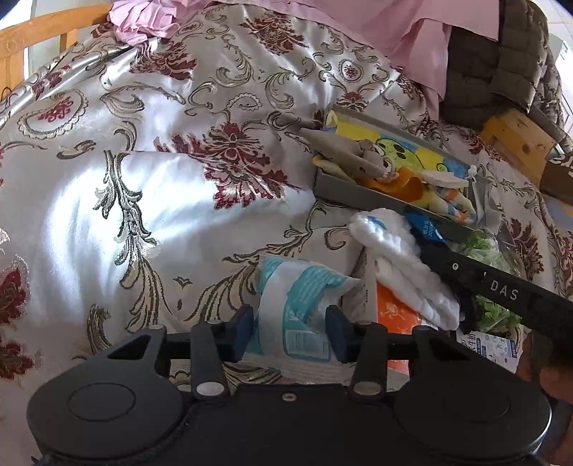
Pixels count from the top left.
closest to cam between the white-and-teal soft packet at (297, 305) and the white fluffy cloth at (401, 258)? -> white-and-teal soft packet
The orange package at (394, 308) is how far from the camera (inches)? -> 7.2
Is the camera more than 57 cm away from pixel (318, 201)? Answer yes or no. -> no
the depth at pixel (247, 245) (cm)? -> 21.6
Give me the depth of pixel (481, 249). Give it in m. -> 0.271
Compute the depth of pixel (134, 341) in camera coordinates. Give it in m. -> 0.081
